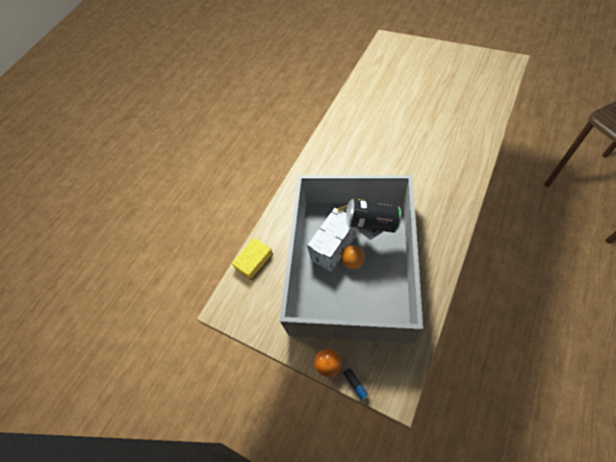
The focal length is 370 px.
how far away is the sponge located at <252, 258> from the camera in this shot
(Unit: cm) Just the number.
98.3
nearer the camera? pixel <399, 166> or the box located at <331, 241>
box located at <331, 241>
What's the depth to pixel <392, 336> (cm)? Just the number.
82.8
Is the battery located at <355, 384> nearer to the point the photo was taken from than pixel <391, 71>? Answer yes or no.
Yes.
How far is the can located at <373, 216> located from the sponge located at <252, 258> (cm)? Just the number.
33.9
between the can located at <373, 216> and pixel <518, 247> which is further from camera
pixel <518, 247>
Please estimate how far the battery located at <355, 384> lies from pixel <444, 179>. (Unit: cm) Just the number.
63.1
